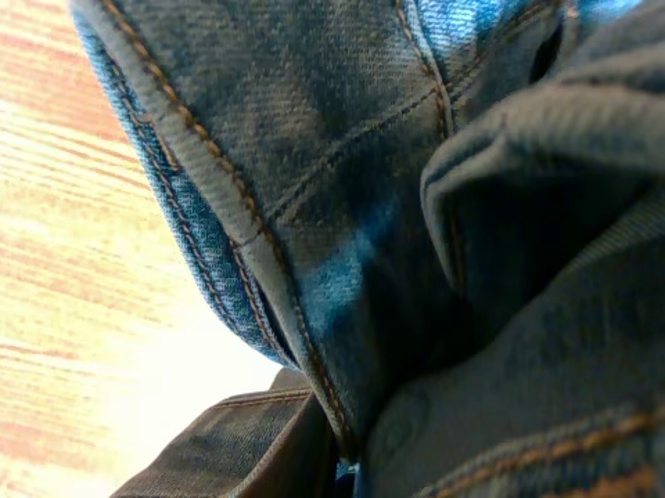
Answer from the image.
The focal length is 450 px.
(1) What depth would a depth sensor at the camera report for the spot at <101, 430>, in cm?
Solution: 35.6 centimetres
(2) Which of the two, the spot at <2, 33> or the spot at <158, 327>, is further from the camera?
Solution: the spot at <158, 327>
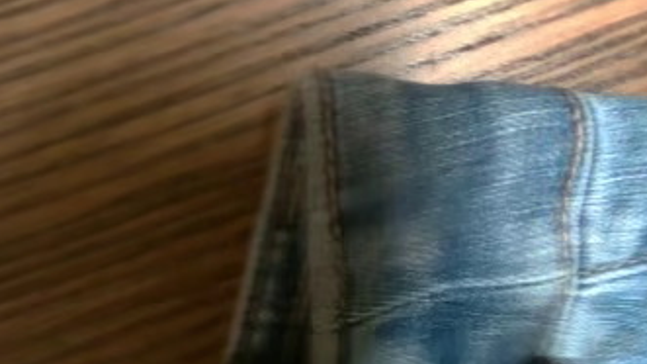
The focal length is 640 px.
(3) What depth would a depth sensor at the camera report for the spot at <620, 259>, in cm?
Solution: 9.2 centimetres
